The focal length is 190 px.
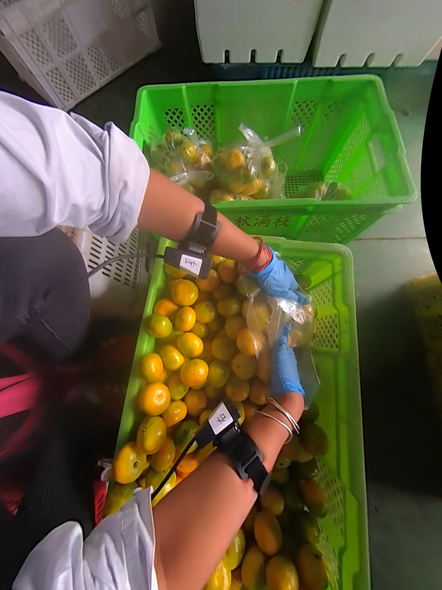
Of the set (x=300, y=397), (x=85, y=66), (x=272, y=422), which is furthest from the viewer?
(x=85, y=66)

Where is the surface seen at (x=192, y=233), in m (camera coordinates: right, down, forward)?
(-0.039, -0.084, 0.259)

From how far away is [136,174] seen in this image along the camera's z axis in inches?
7.71

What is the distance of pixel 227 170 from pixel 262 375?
0.51m

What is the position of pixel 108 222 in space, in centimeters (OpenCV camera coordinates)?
(-12.9, -8.3, 21.8)

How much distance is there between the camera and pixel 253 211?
17.17 inches

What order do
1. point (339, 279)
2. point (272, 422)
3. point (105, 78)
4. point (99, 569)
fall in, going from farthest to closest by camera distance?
1. point (105, 78)
2. point (339, 279)
3. point (272, 422)
4. point (99, 569)

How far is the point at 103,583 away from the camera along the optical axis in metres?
0.14

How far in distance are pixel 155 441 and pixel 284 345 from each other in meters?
0.25

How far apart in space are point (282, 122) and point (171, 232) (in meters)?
0.63

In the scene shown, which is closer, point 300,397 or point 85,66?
point 300,397

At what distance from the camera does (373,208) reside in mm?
424

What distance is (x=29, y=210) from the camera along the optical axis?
149 mm

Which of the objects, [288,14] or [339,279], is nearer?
[339,279]

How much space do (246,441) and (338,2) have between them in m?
1.16

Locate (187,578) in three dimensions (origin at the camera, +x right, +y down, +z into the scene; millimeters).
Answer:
(-30, 250, 167)

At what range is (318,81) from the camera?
1.620 feet

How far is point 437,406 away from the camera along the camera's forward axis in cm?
53.6

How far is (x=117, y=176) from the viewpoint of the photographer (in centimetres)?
18.6

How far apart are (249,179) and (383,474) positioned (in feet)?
3.02

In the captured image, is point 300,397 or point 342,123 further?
point 342,123

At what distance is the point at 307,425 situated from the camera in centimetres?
39.1

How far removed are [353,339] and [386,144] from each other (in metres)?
0.50
